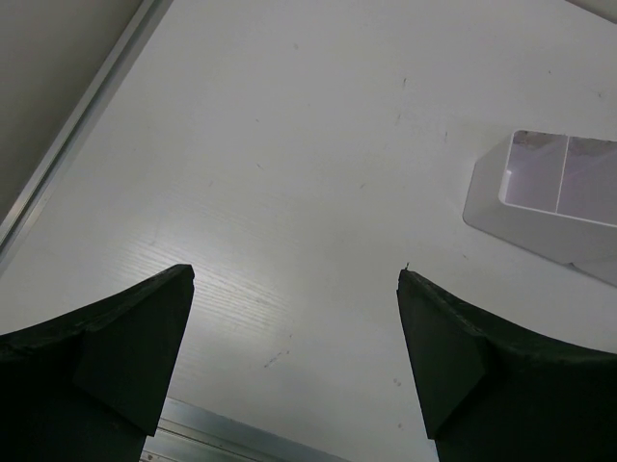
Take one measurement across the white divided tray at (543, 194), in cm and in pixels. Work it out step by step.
Real span: about 13.4 cm
Edges: (539, 253), (554, 135)
Span in the image = sqrt((554 - 539)^2 + (253 - 135)^2) = 119 px
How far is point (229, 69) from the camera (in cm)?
43.7
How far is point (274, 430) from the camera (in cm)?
35.1
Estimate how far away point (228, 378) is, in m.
0.356
